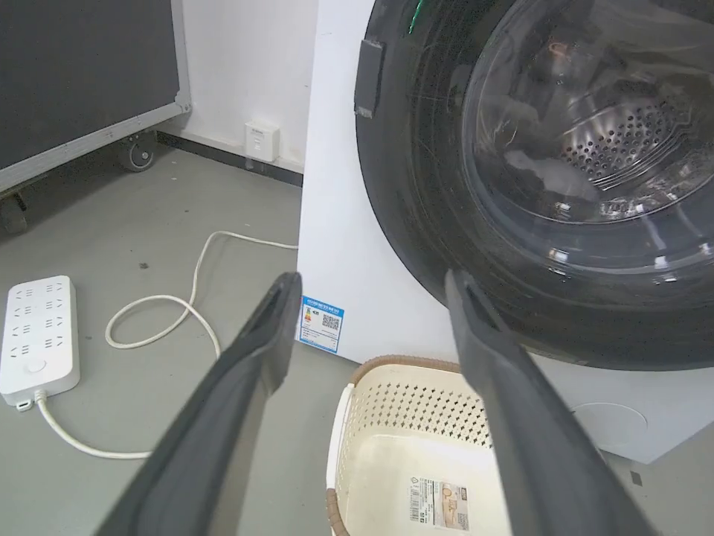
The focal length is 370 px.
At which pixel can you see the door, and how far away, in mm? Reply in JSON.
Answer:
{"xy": [417, 223], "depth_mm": 388}

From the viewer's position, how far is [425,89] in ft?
1.057

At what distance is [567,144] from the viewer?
0.352 m

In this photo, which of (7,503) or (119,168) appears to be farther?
(119,168)

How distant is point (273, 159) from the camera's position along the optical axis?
3.593ft

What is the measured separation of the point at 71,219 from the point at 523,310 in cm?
98.6

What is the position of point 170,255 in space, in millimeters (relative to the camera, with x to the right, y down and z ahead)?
(-405, -26, 810)

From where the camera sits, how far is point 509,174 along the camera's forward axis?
1.259ft

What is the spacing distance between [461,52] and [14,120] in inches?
31.33

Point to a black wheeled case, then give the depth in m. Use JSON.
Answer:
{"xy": [16, 88], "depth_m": 0.637}

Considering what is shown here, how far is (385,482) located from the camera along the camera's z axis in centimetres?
50.4

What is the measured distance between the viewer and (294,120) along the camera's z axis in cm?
101.4

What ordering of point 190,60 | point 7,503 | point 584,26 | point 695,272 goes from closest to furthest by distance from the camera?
point 584,26, point 695,272, point 7,503, point 190,60

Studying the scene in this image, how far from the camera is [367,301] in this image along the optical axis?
0.524 m

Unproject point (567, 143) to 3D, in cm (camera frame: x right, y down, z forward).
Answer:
(21.3, -12.6, 35.2)

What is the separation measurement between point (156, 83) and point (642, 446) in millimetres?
1280

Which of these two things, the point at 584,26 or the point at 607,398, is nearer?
the point at 584,26

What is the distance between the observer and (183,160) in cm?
115.3

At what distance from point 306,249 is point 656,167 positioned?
1.348 feet
